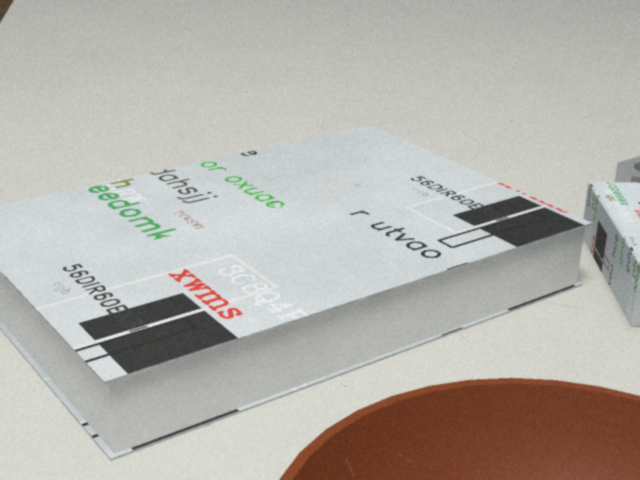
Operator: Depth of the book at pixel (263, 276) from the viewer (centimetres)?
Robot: 36.9 cm
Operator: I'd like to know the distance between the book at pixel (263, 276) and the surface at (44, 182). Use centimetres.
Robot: 20.0 cm
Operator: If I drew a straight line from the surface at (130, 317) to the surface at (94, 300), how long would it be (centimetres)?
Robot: 1.8 cm
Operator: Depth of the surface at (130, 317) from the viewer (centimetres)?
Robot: 34.0 cm
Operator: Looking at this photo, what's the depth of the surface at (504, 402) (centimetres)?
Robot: 29.1 cm
